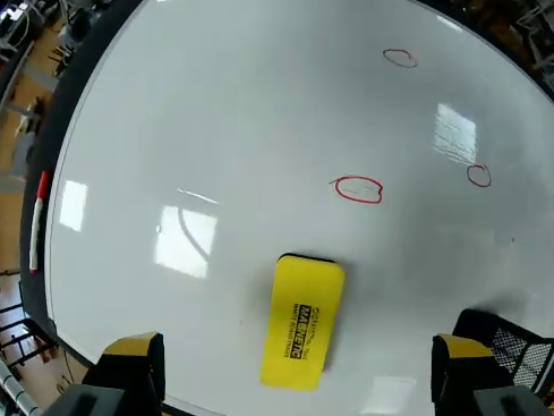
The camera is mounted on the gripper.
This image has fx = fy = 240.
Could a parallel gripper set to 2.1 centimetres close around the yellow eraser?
No
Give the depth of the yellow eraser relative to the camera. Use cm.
16.5 centimetres
